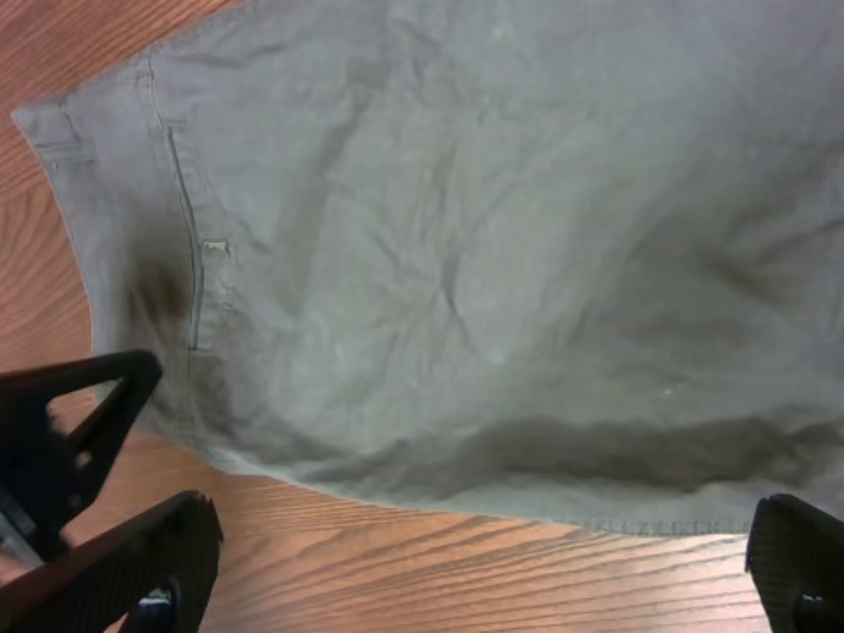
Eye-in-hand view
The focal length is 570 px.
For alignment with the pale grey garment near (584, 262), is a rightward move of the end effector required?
Yes
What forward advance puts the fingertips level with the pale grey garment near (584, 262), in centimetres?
Something like 18.7 centimetres.
